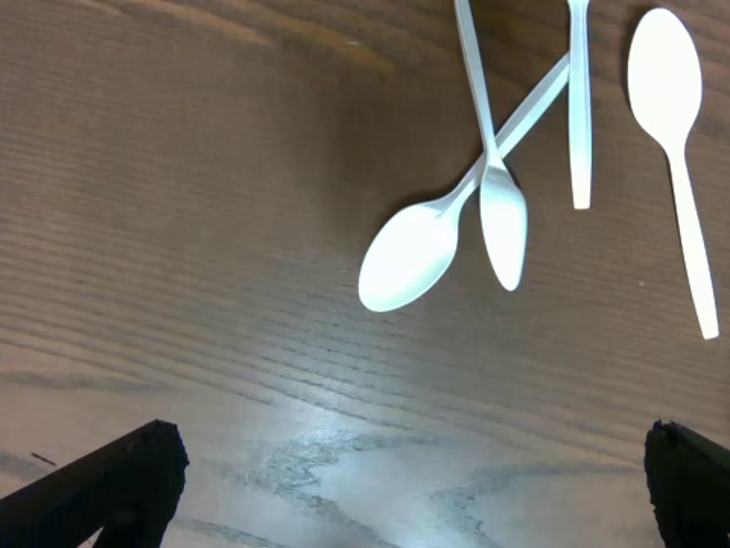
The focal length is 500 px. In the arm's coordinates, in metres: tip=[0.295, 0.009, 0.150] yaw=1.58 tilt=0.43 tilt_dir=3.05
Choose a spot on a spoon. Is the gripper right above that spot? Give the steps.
Spoon: pixel (665, 61)
Where the gripper would land: (392, 330)
Error right in the picture: about 0.133 m
Error up in the picture: about 0.136 m
Picture right, in the arm's axes = (cos(yaw), sin(yaw)) = (cos(1.58), sin(1.58)) = (-0.009, 1.000)
Picture up, in the arm's axes = (-sin(yaw), cos(yaw)) = (-1.000, -0.009)
Move = error right * picture right + error up * picture up = 0.133 * (-0.009, 1.000) + 0.136 * (-1.000, -0.009) = (-0.137, 0.132) m
Target = tip + move = (0.295, 0.009) + (-0.137, 0.132) = (0.158, 0.141) m
Distance to move = sqrt((-0.137)^2 + 0.132^2) = 0.190 m
Lined up (within 0.02 m)? 0.190 >= 0.02, so no
